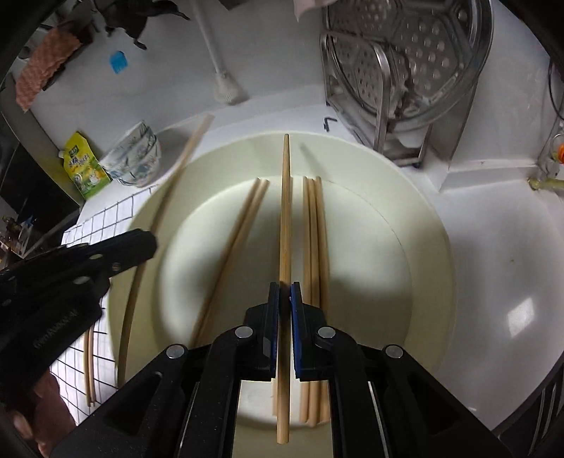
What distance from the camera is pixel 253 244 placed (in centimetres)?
21.5

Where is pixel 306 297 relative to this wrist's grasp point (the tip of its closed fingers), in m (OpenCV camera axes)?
(0.019, 0.011, 0.048)

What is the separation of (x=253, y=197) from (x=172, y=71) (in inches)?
12.60

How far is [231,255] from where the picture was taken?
212mm

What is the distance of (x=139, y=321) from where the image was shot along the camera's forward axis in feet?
0.57

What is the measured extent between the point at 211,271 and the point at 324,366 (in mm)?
166

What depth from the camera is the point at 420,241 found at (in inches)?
6.02

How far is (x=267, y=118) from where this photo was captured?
0.38 m

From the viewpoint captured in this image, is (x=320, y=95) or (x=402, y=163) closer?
(x=402, y=163)

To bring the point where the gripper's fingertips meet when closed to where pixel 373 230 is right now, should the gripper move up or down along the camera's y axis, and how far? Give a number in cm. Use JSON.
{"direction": "up", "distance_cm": 4.6}

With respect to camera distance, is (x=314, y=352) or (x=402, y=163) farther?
(x=402, y=163)

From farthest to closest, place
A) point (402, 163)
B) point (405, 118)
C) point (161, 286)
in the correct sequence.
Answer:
point (402, 163) > point (161, 286) > point (405, 118)

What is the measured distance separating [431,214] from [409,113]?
0.361 ft

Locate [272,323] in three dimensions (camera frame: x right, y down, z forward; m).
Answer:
(-0.005, 0.036, 0.088)

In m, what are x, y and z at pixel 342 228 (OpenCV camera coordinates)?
(0.058, -0.011, 0.205)

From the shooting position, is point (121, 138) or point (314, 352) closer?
point (314, 352)

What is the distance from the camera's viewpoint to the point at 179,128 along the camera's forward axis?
0.38 meters

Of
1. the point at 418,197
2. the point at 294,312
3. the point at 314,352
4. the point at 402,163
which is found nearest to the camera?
the point at 314,352

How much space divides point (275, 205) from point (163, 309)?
16.7 centimetres

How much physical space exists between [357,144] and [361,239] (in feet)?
0.30

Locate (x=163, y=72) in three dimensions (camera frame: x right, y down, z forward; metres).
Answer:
(-0.225, -0.315, 0.268)

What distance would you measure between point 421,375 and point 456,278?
0.09 metres

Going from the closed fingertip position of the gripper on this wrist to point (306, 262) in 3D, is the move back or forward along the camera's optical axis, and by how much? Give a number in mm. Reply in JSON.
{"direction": "forward", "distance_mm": 65}

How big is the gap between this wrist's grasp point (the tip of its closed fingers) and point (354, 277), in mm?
80

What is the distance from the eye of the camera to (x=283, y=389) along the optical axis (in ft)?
0.30

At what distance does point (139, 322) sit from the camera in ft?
0.57

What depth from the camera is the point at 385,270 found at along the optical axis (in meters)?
0.18
